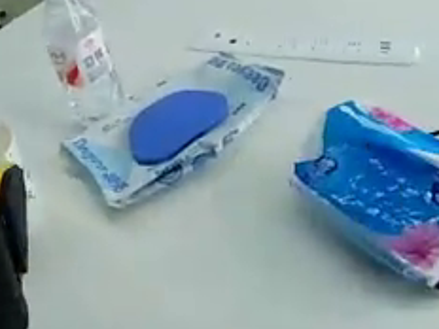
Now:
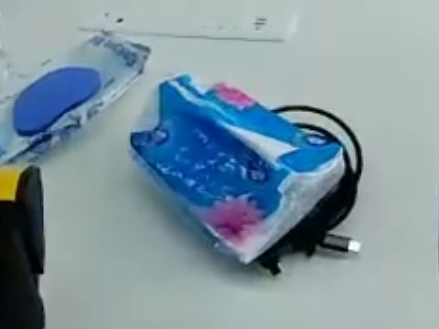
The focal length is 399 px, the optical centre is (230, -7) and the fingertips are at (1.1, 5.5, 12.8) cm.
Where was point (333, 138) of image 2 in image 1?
out of view
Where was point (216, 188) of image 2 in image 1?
[402, 214]
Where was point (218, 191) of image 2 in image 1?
[405, 218]
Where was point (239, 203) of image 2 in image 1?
[427, 228]
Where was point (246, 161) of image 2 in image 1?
[432, 186]
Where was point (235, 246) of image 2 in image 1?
[424, 271]
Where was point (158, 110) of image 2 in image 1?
[322, 137]
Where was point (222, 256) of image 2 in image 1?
[404, 281]
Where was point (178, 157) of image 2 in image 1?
[355, 186]
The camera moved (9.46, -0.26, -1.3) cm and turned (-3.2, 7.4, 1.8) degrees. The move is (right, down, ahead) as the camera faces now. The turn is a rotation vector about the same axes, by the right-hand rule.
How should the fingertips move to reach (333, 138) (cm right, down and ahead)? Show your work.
Same point in image 1: out of view, so can't triangulate
Depth by eye ~ 30.5 cm
Right of the camera ~ 8.5 cm
Down from the camera ~ 11.9 cm
Offset = (right, down, depth) - fingertips = (8.5, 11.9, 30.5) - (1.1, 5.5, 12.8) = (7.4, 6.4, 17.7) cm
Between the fingers? no
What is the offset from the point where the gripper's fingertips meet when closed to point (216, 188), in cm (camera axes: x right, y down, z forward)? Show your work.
Same point in image 1: (402, 214)
Lens distortion: too large to triangulate
Depth by eye ~ 24.4 cm
Right of the camera ~ -0.9 cm
Down from the camera ~ 13.0 cm
Offset = (right, down, depth) - fingertips = (-0.9, 13.0, 24.4) - (1.1, 5.5, 12.8) = (-2.0, 7.5, 11.6) cm
Between the fingers? no
